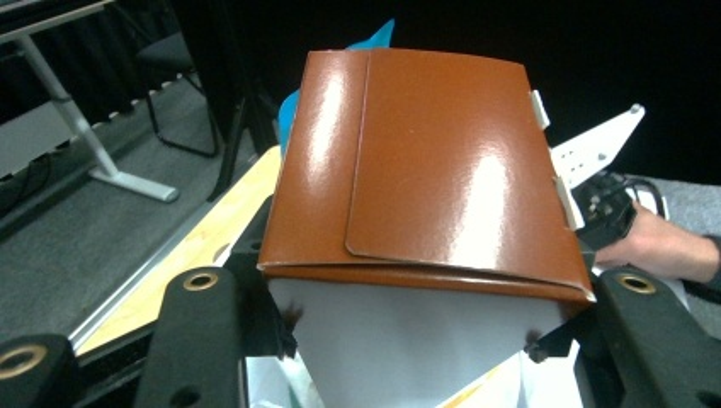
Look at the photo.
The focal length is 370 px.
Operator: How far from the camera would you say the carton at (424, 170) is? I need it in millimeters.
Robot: 75 millimeters
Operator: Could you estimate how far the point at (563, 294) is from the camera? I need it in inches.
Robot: 2.5 inches
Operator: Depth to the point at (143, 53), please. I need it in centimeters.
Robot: 152.9 centimeters
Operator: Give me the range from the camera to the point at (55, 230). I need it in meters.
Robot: 1.440 meters
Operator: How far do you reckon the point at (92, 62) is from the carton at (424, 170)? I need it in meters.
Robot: 2.327 meters
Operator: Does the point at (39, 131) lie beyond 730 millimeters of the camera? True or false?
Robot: true
